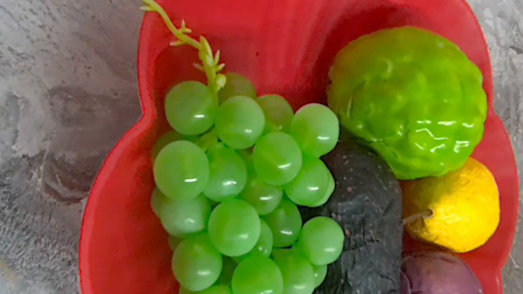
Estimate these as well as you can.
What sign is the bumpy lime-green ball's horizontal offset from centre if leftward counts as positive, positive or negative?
Negative
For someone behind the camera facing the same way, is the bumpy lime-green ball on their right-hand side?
Yes
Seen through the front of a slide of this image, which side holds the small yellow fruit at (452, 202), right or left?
Right
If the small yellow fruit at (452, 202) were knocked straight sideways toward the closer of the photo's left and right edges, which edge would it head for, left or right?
Right
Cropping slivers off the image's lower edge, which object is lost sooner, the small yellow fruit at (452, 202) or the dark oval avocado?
The dark oval avocado
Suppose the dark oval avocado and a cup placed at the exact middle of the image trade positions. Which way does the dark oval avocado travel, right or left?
Left
